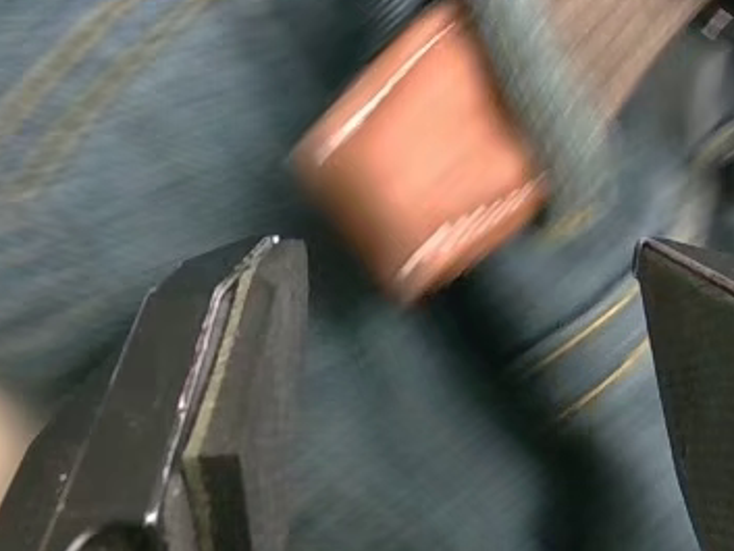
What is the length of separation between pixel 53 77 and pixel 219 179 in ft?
0.080

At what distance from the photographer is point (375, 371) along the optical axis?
0.119m

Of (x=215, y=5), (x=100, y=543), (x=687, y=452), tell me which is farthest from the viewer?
(x=215, y=5)

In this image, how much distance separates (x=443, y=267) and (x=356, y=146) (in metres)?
0.019

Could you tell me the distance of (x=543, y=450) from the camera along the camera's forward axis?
128 mm

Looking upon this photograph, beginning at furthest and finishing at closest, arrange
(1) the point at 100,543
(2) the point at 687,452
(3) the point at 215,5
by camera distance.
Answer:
(3) the point at 215,5
(2) the point at 687,452
(1) the point at 100,543

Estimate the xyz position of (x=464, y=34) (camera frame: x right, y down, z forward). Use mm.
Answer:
(14, -36, 119)

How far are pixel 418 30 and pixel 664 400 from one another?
0.206ft

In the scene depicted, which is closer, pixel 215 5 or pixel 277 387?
pixel 277 387

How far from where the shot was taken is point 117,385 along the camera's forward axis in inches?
2.63

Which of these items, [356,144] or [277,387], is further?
[356,144]

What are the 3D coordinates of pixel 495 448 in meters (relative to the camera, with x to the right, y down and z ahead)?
(0.020, 0.026, 0.126)

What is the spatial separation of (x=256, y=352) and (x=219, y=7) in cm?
7.1

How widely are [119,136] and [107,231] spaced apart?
0.043 feet

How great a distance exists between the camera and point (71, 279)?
100 mm

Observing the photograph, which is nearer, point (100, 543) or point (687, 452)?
point (100, 543)

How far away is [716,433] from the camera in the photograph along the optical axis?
0.254ft

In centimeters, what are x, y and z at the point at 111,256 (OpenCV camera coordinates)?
(-3.1, -0.2, 10.3)

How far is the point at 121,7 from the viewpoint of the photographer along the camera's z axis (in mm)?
113

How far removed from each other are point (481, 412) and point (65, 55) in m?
0.077

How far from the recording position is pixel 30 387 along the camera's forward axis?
0.099 meters

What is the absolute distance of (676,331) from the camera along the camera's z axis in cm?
8.8

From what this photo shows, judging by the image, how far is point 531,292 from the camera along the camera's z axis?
125mm
